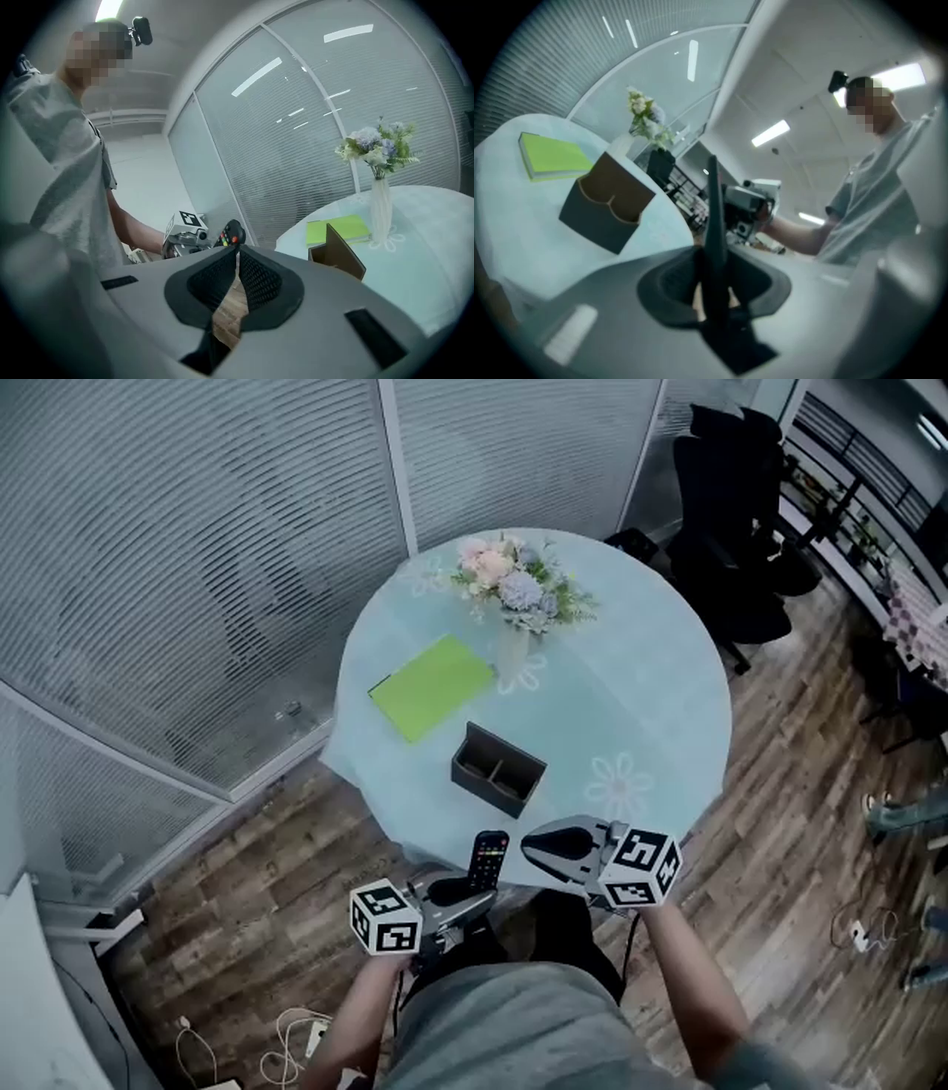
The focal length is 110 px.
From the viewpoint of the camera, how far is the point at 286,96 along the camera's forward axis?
653 mm

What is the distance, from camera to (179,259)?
7.0cm

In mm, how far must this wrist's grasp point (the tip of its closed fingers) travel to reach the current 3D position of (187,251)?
128

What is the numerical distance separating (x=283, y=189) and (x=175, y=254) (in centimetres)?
89.3

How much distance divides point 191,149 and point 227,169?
73.1cm

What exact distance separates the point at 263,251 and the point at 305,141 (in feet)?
2.83

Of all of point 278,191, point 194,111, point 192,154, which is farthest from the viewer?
point 192,154

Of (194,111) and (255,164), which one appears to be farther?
(194,111)

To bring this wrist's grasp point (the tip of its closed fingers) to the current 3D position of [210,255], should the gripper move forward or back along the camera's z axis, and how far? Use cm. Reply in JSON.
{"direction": "back", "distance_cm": 2.1}

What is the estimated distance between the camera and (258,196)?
1.08m

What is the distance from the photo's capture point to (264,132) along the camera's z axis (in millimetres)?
857

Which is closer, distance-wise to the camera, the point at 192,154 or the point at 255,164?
the point at 255,164

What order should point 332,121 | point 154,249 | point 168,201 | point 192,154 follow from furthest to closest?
1. point 168,201
2. point 192,154
3. point 332,121
4. point 154,249

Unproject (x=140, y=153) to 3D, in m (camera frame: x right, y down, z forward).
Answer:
(-1.797, -0.677, 1.623)

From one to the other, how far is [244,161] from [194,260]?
1.04m

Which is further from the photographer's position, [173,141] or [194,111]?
[173,141]

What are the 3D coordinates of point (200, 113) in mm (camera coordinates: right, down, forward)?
(-464, -948, 1187)

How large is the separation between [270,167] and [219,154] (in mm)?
610

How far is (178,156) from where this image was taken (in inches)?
70.96

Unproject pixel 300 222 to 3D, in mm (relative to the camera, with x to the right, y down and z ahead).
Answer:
(348, 182, 557)

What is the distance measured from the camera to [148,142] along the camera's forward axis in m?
1.75

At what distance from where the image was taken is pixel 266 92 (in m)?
0.72

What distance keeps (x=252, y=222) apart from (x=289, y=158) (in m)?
0.79

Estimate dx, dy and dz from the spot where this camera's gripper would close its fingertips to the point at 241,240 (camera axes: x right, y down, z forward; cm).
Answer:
(1.2, 0.5, 1.6)

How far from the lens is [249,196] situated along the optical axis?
45.14 inches

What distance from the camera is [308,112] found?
0.61m

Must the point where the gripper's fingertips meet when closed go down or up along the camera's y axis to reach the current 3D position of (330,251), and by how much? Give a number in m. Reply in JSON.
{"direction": "down", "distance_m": 0.095}
